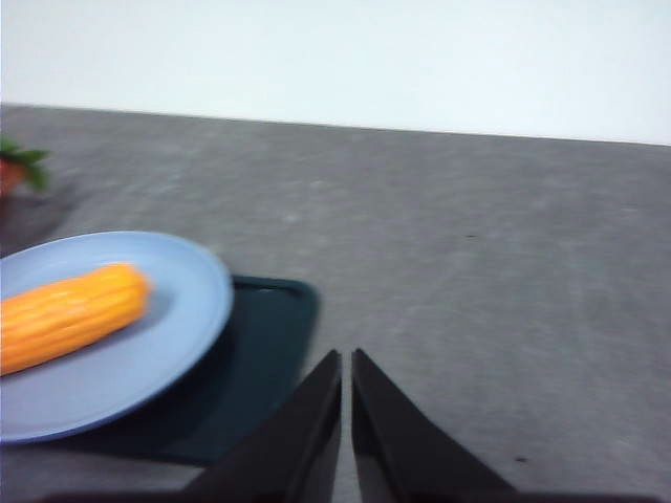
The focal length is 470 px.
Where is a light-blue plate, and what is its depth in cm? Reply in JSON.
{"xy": [61, 397], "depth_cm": 29.2}
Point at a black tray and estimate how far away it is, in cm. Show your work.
Position in the image: (245, 376)
Edges: (128, 456), (314, 290)
Apparent size = √((314 − 128)² + (456 − 290)²) = 249 px
Actual size ≈ 17.3 cm
Depth = focal length × actual size / apparent size = 470 × 17.3 / 249 = 32.7 cm
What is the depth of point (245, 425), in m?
0.287
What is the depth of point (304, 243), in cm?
45.8
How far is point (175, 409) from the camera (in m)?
0.295
